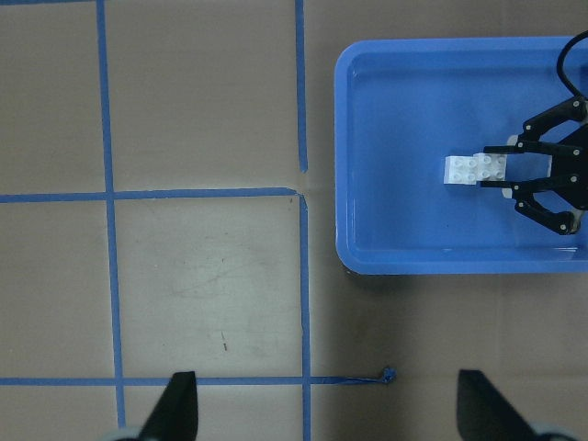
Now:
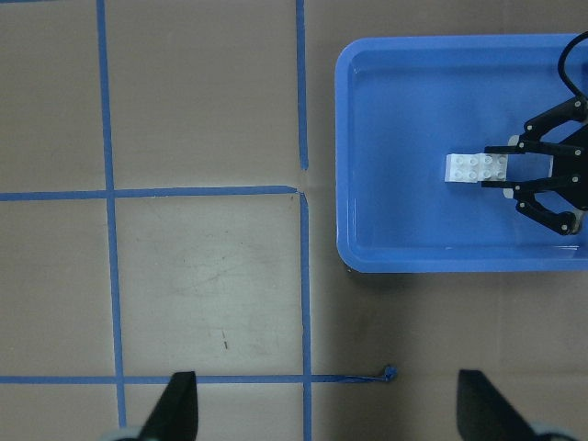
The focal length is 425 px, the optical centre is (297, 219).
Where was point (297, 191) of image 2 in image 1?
[296, 193]
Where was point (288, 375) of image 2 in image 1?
[287, 377]
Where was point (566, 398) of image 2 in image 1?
[565, 399]
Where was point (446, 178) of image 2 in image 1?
[446, 180]
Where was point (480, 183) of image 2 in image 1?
[479, 183]
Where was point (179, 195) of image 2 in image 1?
[179, 197]
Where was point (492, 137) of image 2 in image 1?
[491, 138]
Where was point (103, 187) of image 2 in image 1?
[102, 189]
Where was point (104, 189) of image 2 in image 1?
[103, 191]
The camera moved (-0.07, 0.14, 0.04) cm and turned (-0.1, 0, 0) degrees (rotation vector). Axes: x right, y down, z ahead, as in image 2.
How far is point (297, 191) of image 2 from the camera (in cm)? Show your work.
In image 1: (296, 193)
Lens distortion: small
Without the rotation = (296, 193) rotated by (0.1, 0, 0) degrees = (296, 192)
Parallax in x = 296 - 297 = -1 px, too small to triangulate
Depth ≈ 52.8 cm
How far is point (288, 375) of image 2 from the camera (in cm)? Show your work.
In image 1: (287, 377)
Lens distortion: small
Without the rotation = (287, 377) rotated by (0.1, 0, 0) degrees = (287, 376)
Parallax in x = 287 - 288 = -1 px, too small to triangulate
Depth ≈ 54.7 cm
